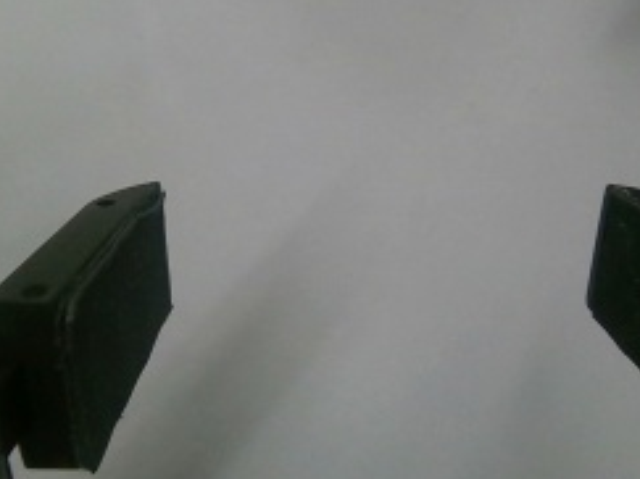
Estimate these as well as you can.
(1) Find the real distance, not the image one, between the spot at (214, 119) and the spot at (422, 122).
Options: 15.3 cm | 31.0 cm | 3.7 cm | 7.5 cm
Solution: 7.5 cm
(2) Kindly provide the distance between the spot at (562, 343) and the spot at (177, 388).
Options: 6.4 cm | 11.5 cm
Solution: 11.5 cm
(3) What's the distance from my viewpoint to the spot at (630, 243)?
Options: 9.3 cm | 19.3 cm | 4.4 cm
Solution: 9.3 cm
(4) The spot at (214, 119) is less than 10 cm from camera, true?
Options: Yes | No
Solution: No
